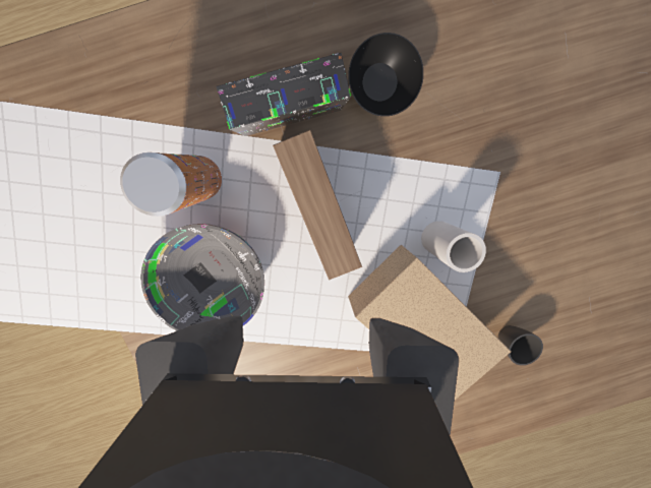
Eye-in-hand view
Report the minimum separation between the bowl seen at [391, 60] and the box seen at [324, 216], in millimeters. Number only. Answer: 62
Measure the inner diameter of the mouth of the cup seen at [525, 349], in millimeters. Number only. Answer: 44
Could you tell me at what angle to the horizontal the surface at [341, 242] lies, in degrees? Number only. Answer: 0
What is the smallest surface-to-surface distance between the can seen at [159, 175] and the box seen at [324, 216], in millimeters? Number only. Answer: 75
